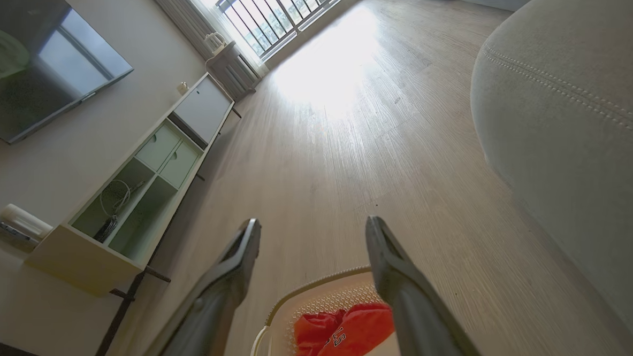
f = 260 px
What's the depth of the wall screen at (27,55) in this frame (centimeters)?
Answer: 149
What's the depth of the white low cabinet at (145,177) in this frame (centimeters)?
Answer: 145
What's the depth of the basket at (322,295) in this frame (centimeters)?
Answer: 51
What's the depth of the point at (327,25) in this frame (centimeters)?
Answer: 316
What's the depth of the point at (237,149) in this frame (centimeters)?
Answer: 202
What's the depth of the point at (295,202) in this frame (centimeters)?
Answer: 106
